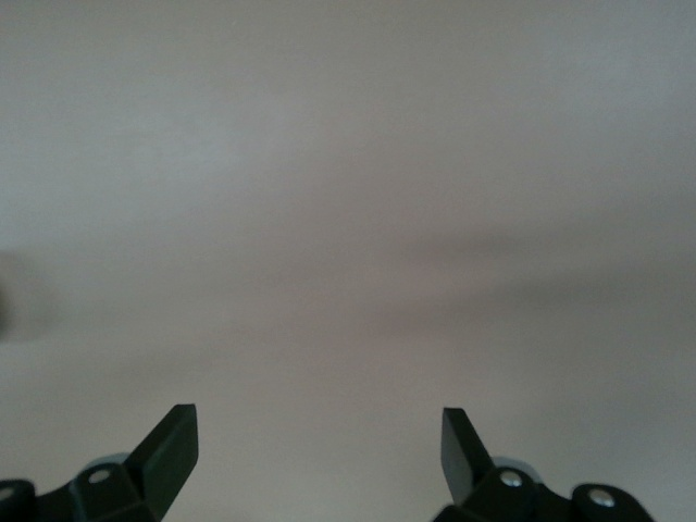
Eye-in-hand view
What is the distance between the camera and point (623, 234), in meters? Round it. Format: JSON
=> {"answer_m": 0.48}
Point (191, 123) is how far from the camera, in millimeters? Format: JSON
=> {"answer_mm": 473}
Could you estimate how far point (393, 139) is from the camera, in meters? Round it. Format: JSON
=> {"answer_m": 0.47}
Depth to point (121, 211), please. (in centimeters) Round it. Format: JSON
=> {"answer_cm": 50}
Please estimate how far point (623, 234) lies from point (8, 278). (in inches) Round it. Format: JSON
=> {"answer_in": 29}
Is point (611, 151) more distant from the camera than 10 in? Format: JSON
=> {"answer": true}
